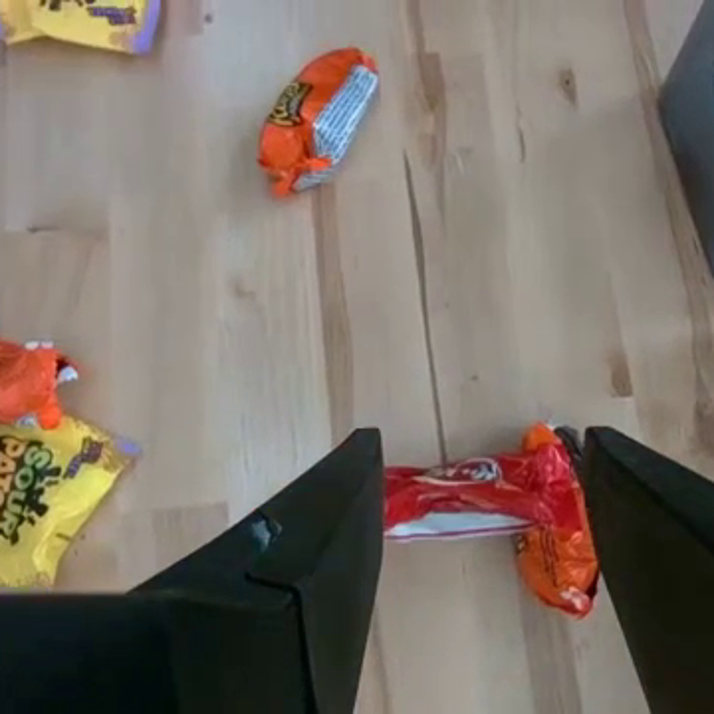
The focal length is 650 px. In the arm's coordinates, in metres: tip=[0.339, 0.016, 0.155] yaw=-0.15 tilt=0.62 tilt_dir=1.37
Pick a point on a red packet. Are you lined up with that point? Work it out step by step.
Red packet: pixel (473, 498)
Going straight down, the gripper lands at: (452, 495)
Error right in the picture: about 0.007 m
Error up in the picture: about -0.001 m
Picture right, in the arm's axes = (cos(yaw), sin(yaw)) = (cos(-0.15), sin(-0.15)) = (0.989, -0.149)
Picture up, in the arm's axes = (-sin(yaw), cos(yaw)) = (0.149, 0.989)
Move = error right * picture right + error up * picture up = 0.007 * (0.989, -0.149) + (-0.001) * (0.149, 0.989) = (0.007, -0.002) m
Goal = tip + move = (0.339, 0.016) + (0.007, -0.002) = (0.346, 0.014) m
Length of the move = sqrt(0.007^2 + (-0.002)^2) = 0.007 m
Lined up (within 0.02 m)? 0.007 < 0.02, so yes
